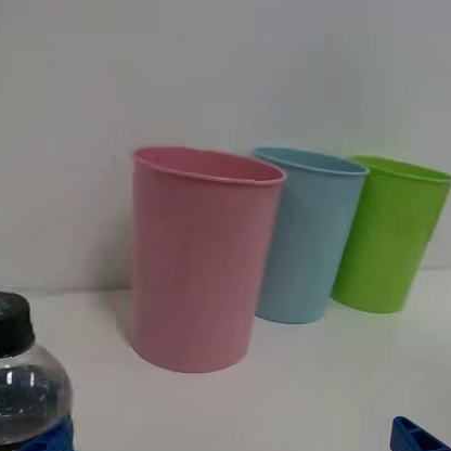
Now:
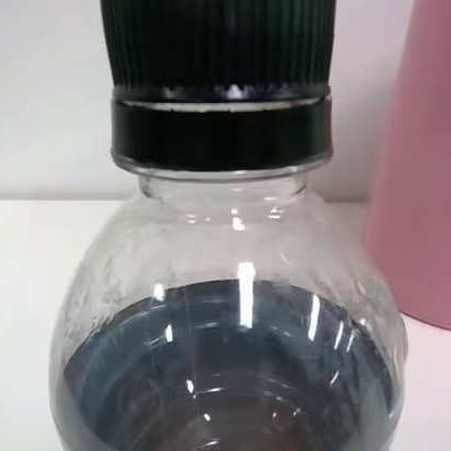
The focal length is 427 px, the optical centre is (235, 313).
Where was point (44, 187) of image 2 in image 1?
out of view
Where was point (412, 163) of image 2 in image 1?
[143, 277]
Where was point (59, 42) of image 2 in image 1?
out of view
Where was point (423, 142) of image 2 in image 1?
[145, 267]
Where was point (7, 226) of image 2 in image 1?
out of view
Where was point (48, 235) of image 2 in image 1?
out of view
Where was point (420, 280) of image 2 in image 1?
[161, 344]
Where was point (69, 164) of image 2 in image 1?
out of view
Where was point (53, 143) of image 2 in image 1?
out of view
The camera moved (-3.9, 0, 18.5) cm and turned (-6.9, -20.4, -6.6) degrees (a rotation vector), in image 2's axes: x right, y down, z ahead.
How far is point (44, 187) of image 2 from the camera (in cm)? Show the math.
Same point in image 1: out of view, so can't triangulate
Estimated depth: about 44.7 cm
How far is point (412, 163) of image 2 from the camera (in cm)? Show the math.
Same point in image 1: (143, 277)
Lens distortion: small
Corrected for the turn = (143, 277) rotated by (6.9, 20.4, 6.6) degrees = (304, 223)
Disparity in x = 304 - 412 = -108 px
Pixels from centre = 304 - 235 = 69 px
Depth = (focal length * move right - pixels from centre * move ahead) / disparity = (427 * (-3.9) - 69 * 18.5) / (-108) = (-1665.3 - 1276.5) / (-108) = -2941.8 / (-108) = 27.2 cm
